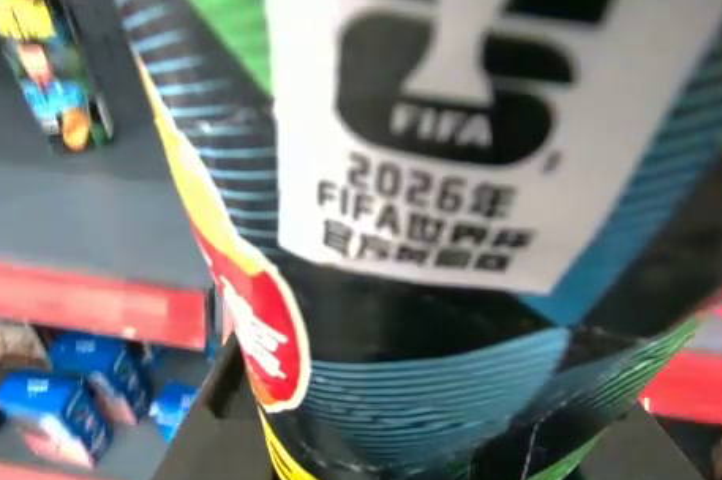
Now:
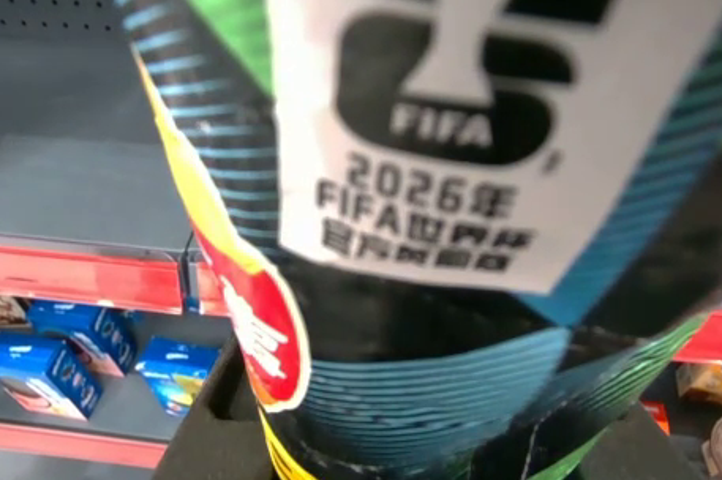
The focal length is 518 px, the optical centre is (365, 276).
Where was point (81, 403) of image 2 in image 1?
[90, 447]
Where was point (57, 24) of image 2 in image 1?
[110, 79]
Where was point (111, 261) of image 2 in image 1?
[140, 290]
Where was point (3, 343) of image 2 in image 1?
[22, 380]
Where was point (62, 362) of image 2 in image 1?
[77, 403]
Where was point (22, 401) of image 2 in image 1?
[32, 443]
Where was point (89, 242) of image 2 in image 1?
[118, 273]
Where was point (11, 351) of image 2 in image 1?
[29, 390]
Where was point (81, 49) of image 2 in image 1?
[129, 101]
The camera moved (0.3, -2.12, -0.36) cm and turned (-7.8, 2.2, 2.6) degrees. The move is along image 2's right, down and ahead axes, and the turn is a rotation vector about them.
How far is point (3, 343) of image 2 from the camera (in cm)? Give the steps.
In image 1: (22, 380)
Lens distortion: small
Without the rotation = (22, 380) rotated by (7.8, -2.2, -2.6) degrees = (4, 326)
Disparity in y = 326 - 343 = -17 px
Pixels from centre = 326 - 276 = 50 px
Depth = (focal length * move down - pixels from centre * move ahead) / disparity = (518 * (-2.12) - 50 * (-0.36)) / (-17) = (-1098.16 - (-18)) / (-17) = -1080.16 / (-17) = 63.5 cm
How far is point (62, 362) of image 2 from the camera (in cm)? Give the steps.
In image 1: (77, 403)
Lens distortion: small
Without the rotation = (77, 403) rotated by (7.8, -2.2, -2.6) degrees = (63, 345)
Disparity in y = 345 - 362 = -17 px
Pixels from centre = 345 - 276 = 69 px
Depth = (focal length * move down - pixels from centre * move ahead) / disparity = (518 * (-2.12) - 69 * (-0.36)) / (-17) = (-1098.16 - (-24.84)) / (-17) = -1073.32 / (-17) = 63.1 cm
